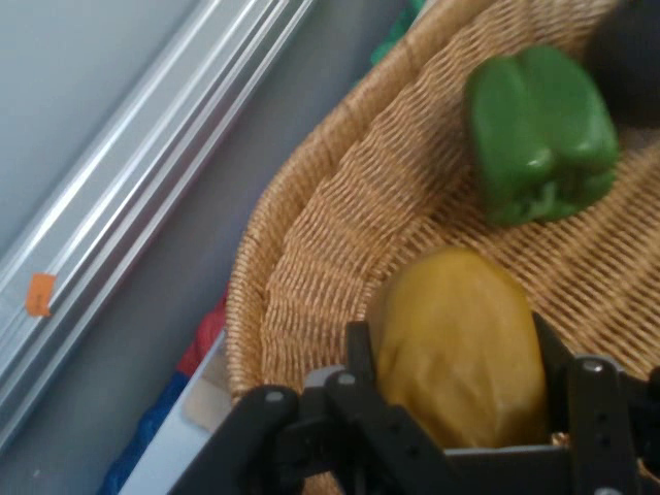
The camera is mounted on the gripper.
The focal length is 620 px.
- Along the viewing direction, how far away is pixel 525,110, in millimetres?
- Looks like 287 millimetres.
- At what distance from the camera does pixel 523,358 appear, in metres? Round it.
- About 0.15 metres.
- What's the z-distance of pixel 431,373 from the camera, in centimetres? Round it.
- Maybe 15 centimetres.
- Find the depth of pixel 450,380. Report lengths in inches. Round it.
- About 6 inches from the camera.
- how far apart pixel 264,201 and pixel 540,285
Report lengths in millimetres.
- Just about 144 millimetres.
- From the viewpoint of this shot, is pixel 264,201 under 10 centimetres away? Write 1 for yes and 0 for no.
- 0
